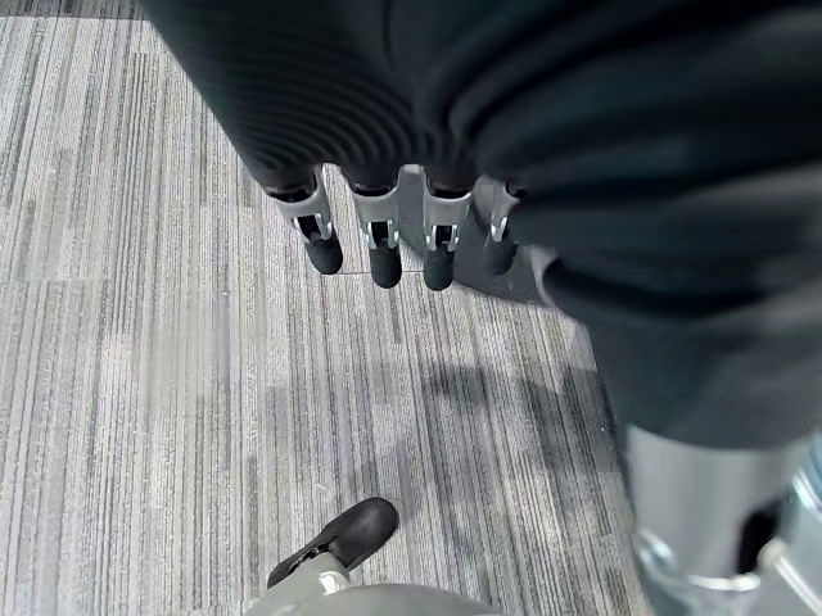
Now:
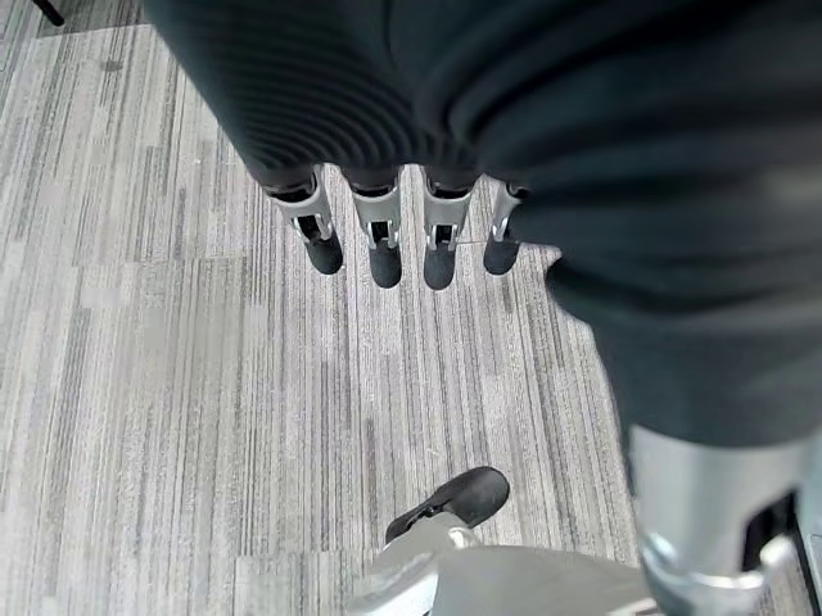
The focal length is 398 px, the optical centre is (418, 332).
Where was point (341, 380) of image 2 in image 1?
[219, 416]
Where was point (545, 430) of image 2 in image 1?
[431, 456]
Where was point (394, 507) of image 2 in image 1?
[278, 551]
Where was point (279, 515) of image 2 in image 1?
[141, 574]
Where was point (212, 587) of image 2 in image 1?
out of view
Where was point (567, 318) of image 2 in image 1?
[452, 348]
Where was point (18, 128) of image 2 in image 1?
out of view
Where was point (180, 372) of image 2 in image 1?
[17, 414]
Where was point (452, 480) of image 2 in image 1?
[341, 515]
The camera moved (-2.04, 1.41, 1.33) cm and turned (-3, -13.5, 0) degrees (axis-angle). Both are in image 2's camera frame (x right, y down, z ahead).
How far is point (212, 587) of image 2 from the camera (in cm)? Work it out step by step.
In image 1: out of view, so can't triangulate
Depth by eye ~ 51.8 cm
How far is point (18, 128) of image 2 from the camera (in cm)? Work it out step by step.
In image 1: out of view, so can't triangulate
Depth by eye ~ 69.4 cm
